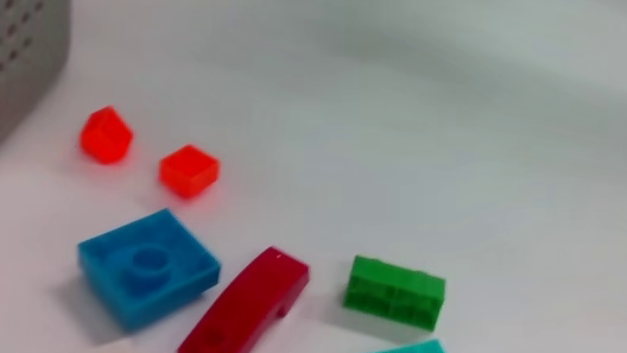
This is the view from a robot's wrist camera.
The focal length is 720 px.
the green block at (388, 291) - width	17 millimeters
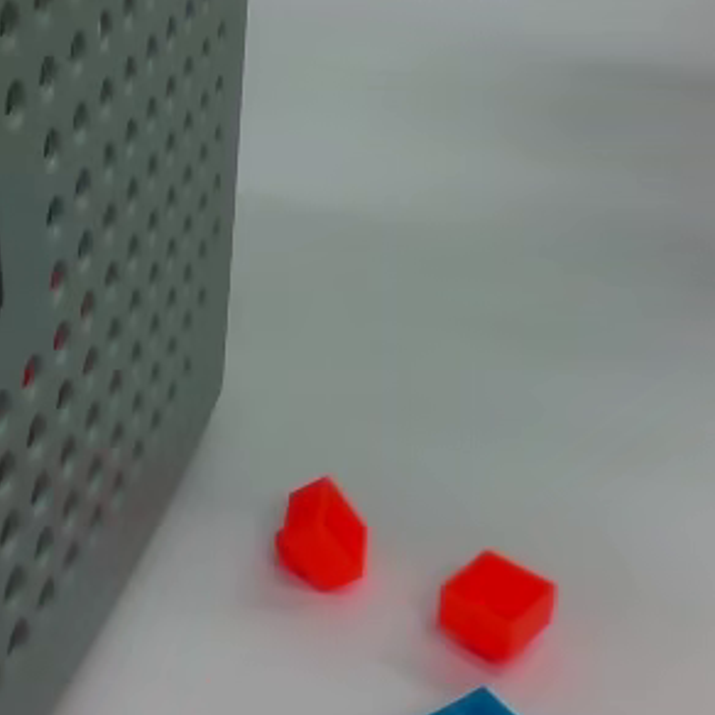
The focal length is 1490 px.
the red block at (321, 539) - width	17 millimeters
